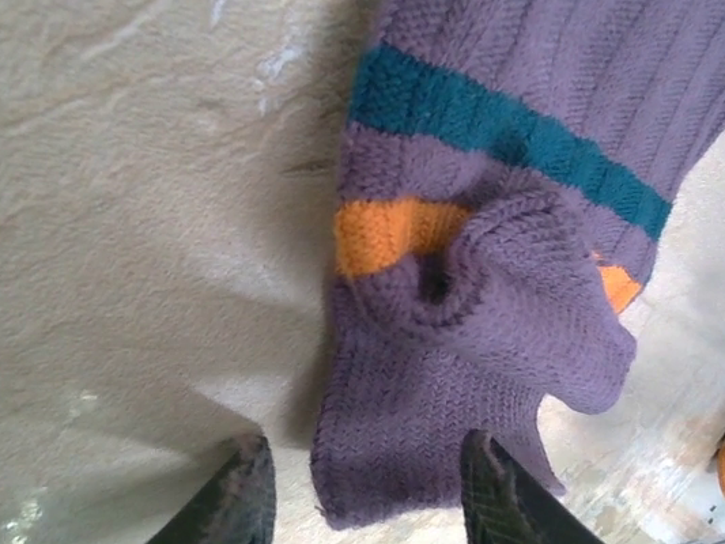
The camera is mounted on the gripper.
1. Guess how far the spot at pixel (659, 78) is from the lens.
Approximately 100 millimeters
2. So how far away from us is the spot at pixel (532, 419) in this picture?
Approximately 121 millimeters
3. Quick one: depth of the spot at pixel (702, 6)?
Approximately 99 millimeters
4. What's the camera's distance to the spot at pixel (229, 340)?
Approximately 82 millimeters
5. distance from camera to the spot at pixel (259, 63)?
Approximately 66 millimeters
6. At what distance from the camera does the spot at pixel (133, 431) appear?
Approximately 79 millimeters
7. Tell me the distance from the viewpoint to the spot at pixel (401, 491).
Approximately 100 millimeters
